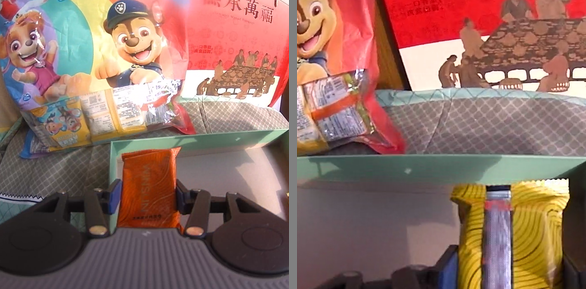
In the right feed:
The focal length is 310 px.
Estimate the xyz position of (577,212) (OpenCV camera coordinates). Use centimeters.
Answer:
(12.0, 5.9, 24.8)

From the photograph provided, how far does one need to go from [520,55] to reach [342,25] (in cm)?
22.2

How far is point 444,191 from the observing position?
11.97 inches

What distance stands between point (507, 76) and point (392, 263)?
26.7 centimetres

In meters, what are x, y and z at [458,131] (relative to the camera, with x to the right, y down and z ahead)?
(0.021, -0.016, 0.382)

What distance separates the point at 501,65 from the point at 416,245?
0.797 feet

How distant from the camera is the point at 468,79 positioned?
0.404 metres

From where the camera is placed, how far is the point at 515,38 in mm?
352

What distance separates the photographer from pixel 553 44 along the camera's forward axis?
34.5 cm

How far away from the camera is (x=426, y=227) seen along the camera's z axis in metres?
0.285

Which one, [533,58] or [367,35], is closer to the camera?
[367,35]

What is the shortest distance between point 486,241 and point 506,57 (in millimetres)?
296

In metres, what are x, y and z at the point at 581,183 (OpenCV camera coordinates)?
(0.121, 0.033, 0.244)

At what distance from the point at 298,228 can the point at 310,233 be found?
0.077ft

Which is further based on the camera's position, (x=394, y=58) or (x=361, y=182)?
(x=394, y=58)

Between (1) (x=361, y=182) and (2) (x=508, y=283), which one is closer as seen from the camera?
(2) (x=508, y=283)

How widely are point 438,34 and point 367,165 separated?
18.2cm

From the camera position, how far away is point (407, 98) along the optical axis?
43.9 centimetres

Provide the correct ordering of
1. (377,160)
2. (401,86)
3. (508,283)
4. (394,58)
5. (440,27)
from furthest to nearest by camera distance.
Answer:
(401,86) > (394,58) > (440,27) > (377,160) > (508,283)

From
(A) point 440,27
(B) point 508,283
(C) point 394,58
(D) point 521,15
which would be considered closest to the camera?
(B) point 508,283

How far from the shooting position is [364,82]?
14.17 inches

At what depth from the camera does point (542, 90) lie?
1.281 feet

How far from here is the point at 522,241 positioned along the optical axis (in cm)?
12.2
